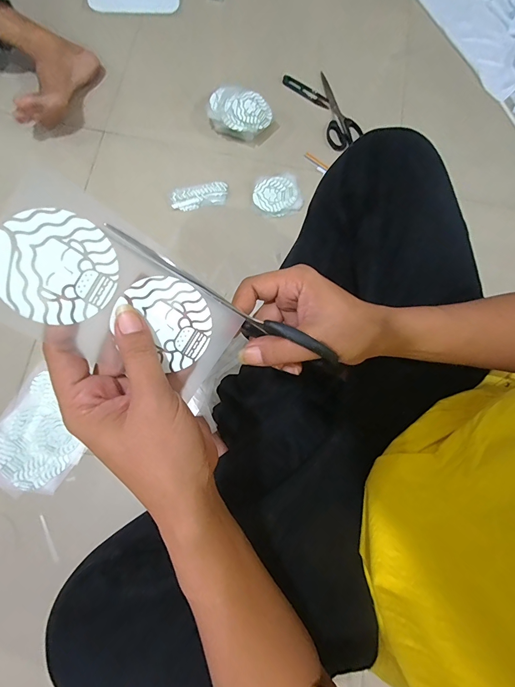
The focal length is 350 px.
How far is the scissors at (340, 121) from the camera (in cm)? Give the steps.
Edges: (320, 73), (362, 135)
Real size across the line of sight ≈ 16.3 cm
Apparent size = √((362 − 320)² + (135 − 73)²) = 75 px
Distance = focal length × real size ÷ apparent size = 350 × 16.3 ÷ 75 = 76.1 cm
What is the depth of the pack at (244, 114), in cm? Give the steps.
Edges: (207, 114), (273, 114)
Real size across the line of sight ≈ 13.3 cm
Apparent size = 273 − 207 = 66 px
Distance = focal length × real size ÷ apparent size = 350 × 13.3 ÷ 66 = 70.5 cm
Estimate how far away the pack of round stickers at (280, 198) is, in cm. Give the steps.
Edges: (252, 199), (303, 199)
Real size across the line of sight ≈ 10.1 cm
Apparent size = 303 − 252 = 51 px
Distance = focal length × real size ÷ apparent size = 350 × 10.1 ÷ 51 = 69.3 cm
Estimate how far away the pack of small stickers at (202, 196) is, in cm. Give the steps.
Edges: (170, 202), (228, 191)
Real size across the line of sight ≈ 11.5 cm
Apparent size = √((228 − 170)² + (202 − 191)²) = 59 px
Distance = focal length × real size ÷ apparent size = 350 × 11.5 ÷ 59 = 68.2 cm
